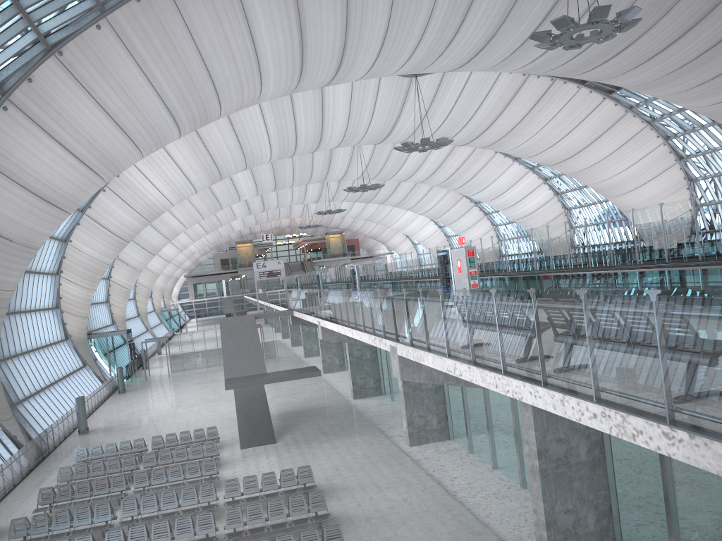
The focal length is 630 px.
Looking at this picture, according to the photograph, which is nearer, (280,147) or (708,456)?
(708,456)

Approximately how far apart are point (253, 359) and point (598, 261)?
15.0 m

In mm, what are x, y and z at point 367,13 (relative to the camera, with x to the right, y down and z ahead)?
(282, -10811, 26302)

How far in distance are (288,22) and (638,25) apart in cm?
1734

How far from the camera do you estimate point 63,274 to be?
4155 cm

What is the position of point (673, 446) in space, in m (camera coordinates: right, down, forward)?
(2.40, 1.35, 4.80)

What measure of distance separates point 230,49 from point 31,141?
8362 mm

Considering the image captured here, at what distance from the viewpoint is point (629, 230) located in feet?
48.3

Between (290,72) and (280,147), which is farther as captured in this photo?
(280,147)

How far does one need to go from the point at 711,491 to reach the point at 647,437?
686cm

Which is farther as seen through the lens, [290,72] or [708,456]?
[290,72]

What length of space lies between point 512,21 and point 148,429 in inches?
1032

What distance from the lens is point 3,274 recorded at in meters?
26.2

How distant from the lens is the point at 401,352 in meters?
12.1

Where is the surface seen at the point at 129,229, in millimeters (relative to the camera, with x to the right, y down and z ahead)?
(-16404, -2871, 44284)

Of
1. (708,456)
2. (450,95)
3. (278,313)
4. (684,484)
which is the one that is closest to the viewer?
(708,456)

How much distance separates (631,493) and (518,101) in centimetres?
3815

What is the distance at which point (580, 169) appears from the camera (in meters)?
53.5

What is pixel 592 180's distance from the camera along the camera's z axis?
5463 cm

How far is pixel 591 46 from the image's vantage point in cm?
3206

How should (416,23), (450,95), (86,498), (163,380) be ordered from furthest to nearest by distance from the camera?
(163,380) → (450,95) → (416,23) → (86,498)

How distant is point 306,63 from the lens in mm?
28315

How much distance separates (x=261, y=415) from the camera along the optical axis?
2713 centimetres
